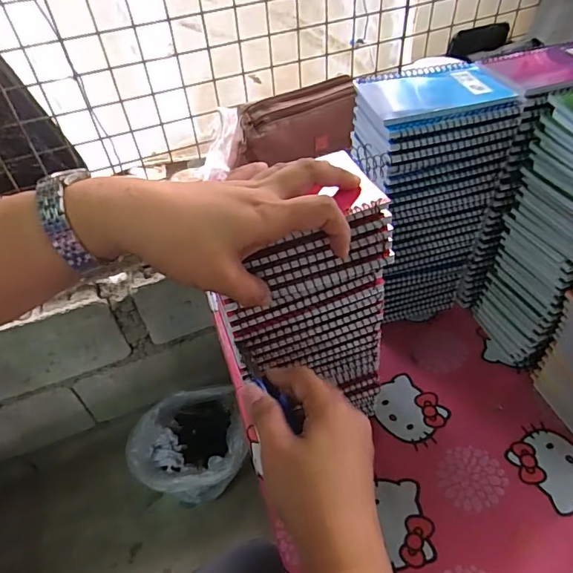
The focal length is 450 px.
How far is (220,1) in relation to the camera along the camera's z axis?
733 mm

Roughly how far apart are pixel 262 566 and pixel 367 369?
28.3 centimetres

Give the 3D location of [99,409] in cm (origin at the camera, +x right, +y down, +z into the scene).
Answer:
(-47.7, 31.4, 115.5)

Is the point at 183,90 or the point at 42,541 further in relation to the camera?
the point at 42,541

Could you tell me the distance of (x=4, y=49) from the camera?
0.677 meters

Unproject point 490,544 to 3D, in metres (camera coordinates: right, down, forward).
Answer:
(0.186, 0.236, 0.413)

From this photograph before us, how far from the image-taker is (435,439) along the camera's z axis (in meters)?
0.485

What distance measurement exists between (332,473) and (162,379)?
987mm

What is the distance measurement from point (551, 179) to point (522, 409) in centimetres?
25.0

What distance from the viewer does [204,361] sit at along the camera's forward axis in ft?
3.884

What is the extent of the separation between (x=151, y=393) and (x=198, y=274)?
39.80 inches

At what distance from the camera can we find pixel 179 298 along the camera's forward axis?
103.2 cm

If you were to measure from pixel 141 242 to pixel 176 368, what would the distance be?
0.964 meters

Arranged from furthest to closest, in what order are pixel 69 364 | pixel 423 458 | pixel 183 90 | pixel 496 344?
1. pixel 69 364
2. pixel 183 90
3. pixel 496 344
4. pixel 423 458

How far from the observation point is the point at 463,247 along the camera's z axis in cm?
52.9

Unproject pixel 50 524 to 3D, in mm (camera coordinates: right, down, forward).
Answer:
(-586, 590, 1122)

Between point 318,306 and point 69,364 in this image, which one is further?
point 69,364

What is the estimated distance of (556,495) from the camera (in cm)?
43.6

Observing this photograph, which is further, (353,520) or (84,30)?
(84,30)

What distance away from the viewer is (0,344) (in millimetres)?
921

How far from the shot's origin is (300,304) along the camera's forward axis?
35.6 centimetres

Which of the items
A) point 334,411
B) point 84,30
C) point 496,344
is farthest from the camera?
point 84,30

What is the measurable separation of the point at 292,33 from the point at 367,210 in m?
0.635
